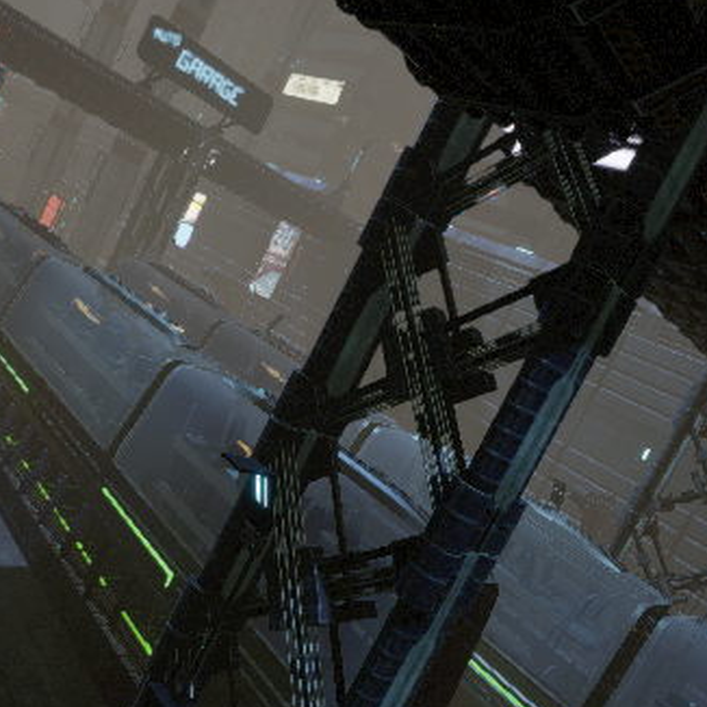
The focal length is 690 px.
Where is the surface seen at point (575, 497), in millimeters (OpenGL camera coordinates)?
(8977, -5886, -29782)

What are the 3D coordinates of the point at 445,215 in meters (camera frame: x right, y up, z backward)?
(1.11, 1.75, -8.84)

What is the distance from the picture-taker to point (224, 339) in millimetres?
25548

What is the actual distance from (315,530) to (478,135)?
288 inches

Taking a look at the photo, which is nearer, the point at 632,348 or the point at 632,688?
the point at 632,688

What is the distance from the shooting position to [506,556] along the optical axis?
688 inches

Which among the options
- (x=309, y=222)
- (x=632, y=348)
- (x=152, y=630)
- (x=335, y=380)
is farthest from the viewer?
(x=309, y=222)

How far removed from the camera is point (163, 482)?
1440 centimetres

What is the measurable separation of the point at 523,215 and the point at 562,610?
3805 cm

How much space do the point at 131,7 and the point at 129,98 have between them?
23440 mm

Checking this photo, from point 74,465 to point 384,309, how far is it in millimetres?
10739

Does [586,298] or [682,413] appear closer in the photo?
[586,298]

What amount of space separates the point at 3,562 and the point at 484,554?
1043cm

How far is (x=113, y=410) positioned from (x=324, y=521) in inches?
334

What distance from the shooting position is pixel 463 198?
8.67m

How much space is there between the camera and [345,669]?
12.8 meters

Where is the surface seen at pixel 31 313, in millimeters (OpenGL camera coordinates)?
(-10184, 1285, -20911)

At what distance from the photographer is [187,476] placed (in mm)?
16799

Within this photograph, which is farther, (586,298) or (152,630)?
(152,630)

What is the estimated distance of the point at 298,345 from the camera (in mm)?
46556

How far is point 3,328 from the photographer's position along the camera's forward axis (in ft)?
67.2

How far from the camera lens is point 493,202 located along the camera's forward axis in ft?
169

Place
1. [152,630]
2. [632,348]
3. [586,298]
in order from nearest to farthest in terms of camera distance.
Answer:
[586,298] < [152,630] < [632,348]
